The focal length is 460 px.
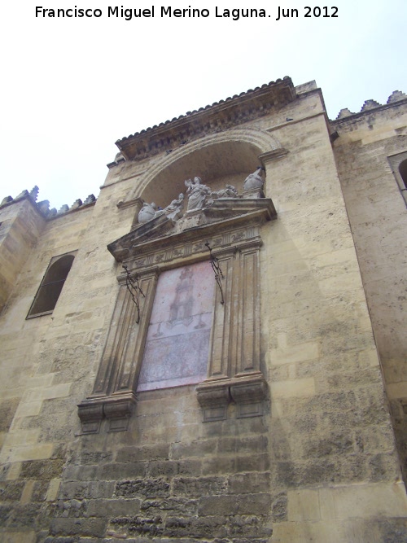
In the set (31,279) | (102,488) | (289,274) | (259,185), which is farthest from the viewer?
(31,279)

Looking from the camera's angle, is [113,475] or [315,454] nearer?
[315,454]

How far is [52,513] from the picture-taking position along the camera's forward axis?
582 cm

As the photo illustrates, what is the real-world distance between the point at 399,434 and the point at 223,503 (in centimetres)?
219

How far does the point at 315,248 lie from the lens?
6.82 metres

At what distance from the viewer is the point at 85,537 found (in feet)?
17.4

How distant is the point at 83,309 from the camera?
8250 millimetres

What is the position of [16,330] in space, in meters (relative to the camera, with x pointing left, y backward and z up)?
(3.97, -9.84, -1.25)

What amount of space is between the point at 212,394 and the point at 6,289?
7198 mm

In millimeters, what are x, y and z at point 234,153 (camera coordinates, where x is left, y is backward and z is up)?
(-717, -10867, 2772)

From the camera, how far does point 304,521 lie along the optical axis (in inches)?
173

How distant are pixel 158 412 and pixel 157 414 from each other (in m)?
0.03

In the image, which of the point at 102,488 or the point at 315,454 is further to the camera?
the point at 102,488

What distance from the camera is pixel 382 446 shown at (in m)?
4.55

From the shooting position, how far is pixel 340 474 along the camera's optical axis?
454 centimetres

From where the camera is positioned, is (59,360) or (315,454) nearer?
(315,454)

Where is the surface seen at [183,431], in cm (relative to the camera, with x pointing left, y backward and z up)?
(24, -564, -196)

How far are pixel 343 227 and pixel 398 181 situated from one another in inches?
93.6

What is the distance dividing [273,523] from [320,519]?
1.54 ft

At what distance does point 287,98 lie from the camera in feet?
35.0

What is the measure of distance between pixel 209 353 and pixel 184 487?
174 centimetres

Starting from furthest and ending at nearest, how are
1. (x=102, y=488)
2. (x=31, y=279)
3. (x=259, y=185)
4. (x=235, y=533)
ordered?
(x=31, y=279) > (x=259, y=185) > (x=102, y=488) > (x=235, y=533)

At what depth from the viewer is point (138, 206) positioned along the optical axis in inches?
415
